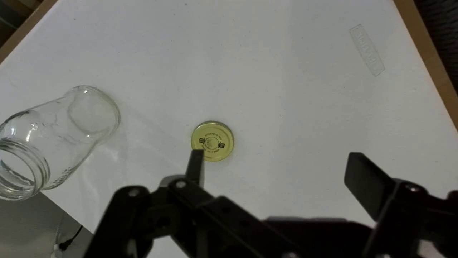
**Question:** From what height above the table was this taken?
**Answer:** 36.9 centimetres.

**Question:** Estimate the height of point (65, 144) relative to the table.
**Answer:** 12.8 centimetres.

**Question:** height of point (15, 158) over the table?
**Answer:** 16.8 centimetres.

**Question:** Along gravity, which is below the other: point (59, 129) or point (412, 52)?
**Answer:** Point (412, 52).

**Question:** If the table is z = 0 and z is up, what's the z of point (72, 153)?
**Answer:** 12.4 centimetres.

